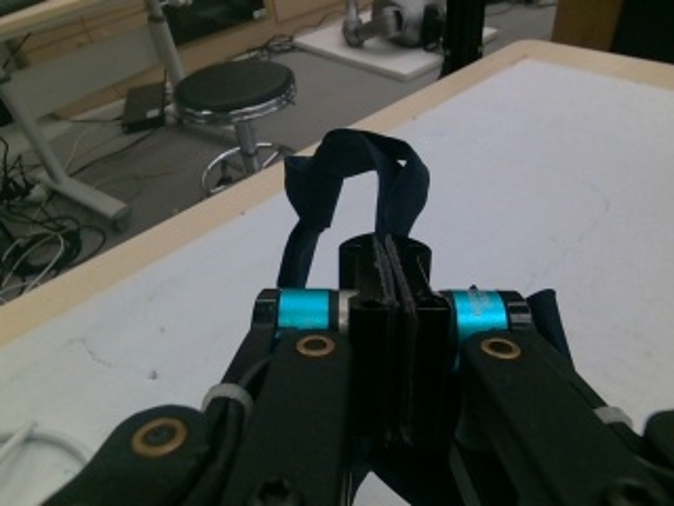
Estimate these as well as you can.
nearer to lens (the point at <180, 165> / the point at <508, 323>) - the point at <508, 323>
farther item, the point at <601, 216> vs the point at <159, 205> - the point at <159, 205>
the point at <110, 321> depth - 29.1 cm
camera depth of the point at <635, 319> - 25.2 cm
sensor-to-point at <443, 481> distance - 8.4 cm
